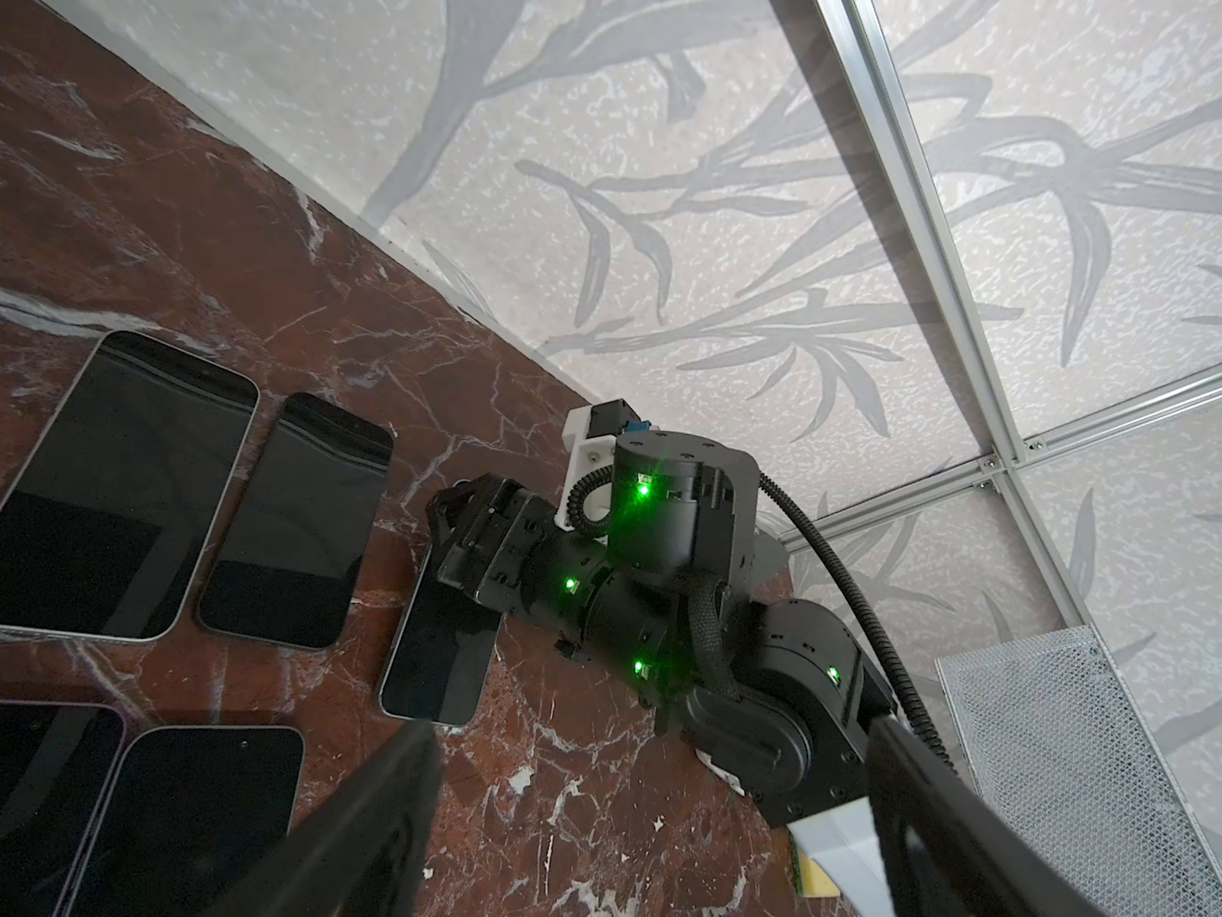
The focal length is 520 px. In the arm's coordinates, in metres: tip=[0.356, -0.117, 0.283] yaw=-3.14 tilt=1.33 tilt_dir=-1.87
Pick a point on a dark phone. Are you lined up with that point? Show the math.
Dark phone: pixel (200, 804)
Going straight down, the gripper lands at: (167, 867)
Offset right in the picture ~ 0.001 m
Offset up in the picture ~ 0.021 m
Picture right, in the arm's axes = (cos(yaw), sin(yaw)) = (cos(-3.14), sin(-3.14)) = (-1.000, -0.002)
Picture up, in the arm's axes = (-sin(yaw), cos(yaw)) = (0.002, -1.000)
Move = offset right * picture right + offset up * picture up = 0.001 * (-1.000, -0.002) + 0.021 * (0.002, -1.000) = (-0.001, -0.021) m
Goal = tip + move = (0.356, -0.117) + (-0.001, -0.021) = (0.355, -0.138) m
Length of the move = sqrt((-0.001)**2 + (-0.021)**2) = 0.021 m
Lined up (within 0.02 m)? 0.021 >= 0.02, so no
